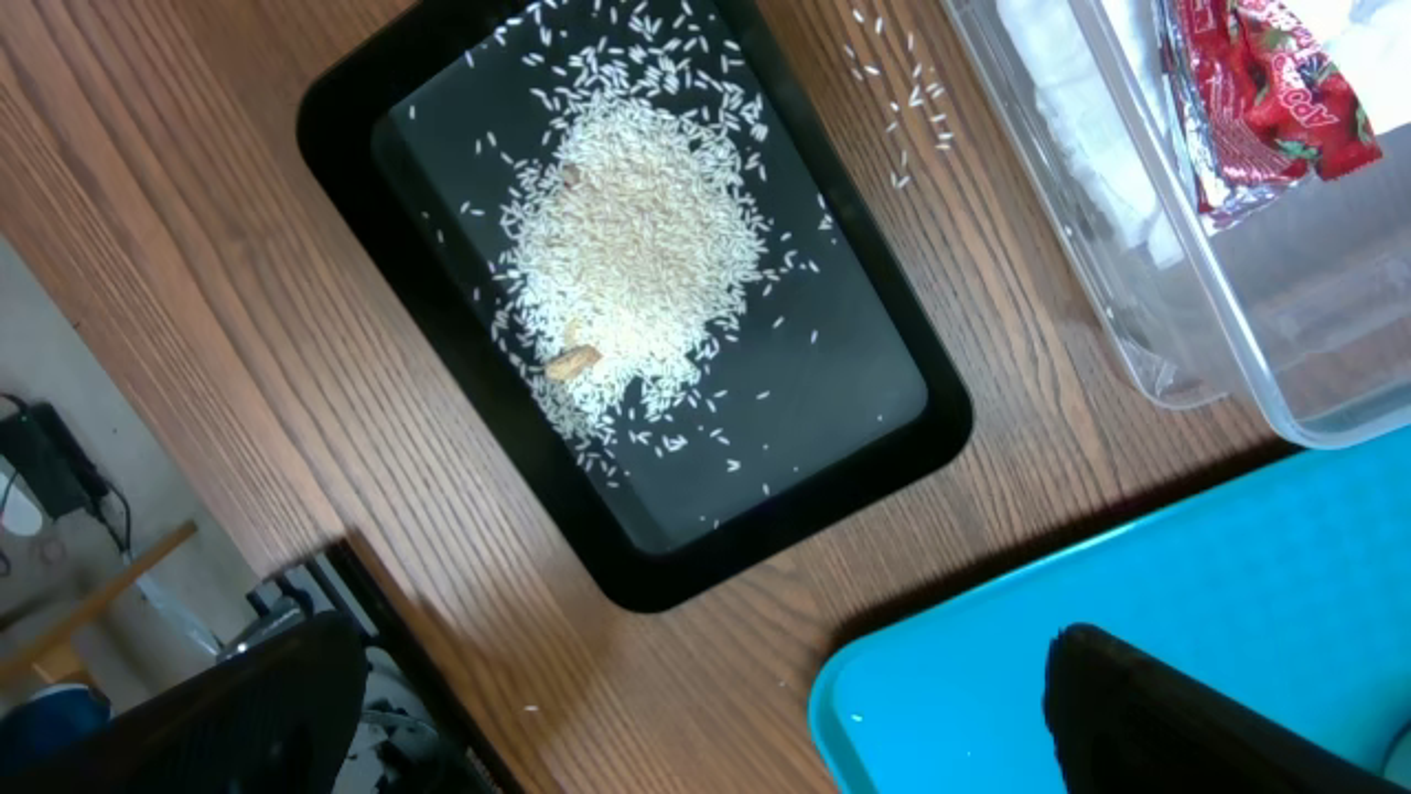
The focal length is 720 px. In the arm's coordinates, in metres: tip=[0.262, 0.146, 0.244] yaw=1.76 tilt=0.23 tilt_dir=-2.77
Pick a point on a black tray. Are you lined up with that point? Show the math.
Black tray: at (860, 422)
Going straight down, the gripper lands at: (730, 349)
Gap right in the picture ≈ 0.063 m
Gap up in the picture ≈ -0.034 m
Picture right, in the arm's axes = (cos(yaw), sin(yaw)) = (cos(1.76), sin(1.76)) = (-0.188, 0.982)
Picture up, in the arm's axes = (-sin(yaw), cos(yaw)) = (-0.982, -0.188)
Move = gap right × picture right + gap up × picture up = 0.063 × (-0.188, 0.982) + (-0.034) × (-0.982, -0.188) = (0.022, 0.068) m
Target = tip + move = (0.262, 0.146) + (0.022, 0.068) = (0.284, 0.214) m
Distance to move = √(0.022² + 0.068²) = 0.071 m
Lined up (within 0.02 m)? 0.071 ≥ 0.02, so no
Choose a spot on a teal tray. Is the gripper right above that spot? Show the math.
Teal tray: at (1251, 583)
Going straight down, the gripper lands at: (730, 349)
Gap right in the picture ≈ 0.259 m
Gap up in the picture ≈ -0.113 m
Picture right, in the arm's axes = (cos(yaw), sin(yaw)) = (cos(1.76), sin(1.76)) = (-0.188, 0.982)
Picture up, in the arm's axes = (-sin(yaw), cos(yaw)) = (-0.982, -0.188)
Move = gap right × picture right + gap up × picture up = 0.259 × (-0.188, 0.982) + (-0.113) × (-0.982, -0.188) = (0.062, 0.276) m
Target = tip + move = (0.262, 0.146) + (0.062, 0.276) = (0.324, 0.422) m
Distance to move = √(0.062² + 0.276²) = 0.283 m
Lined up (within 0.02 m)? 0.283 ≥ 0.02, so no
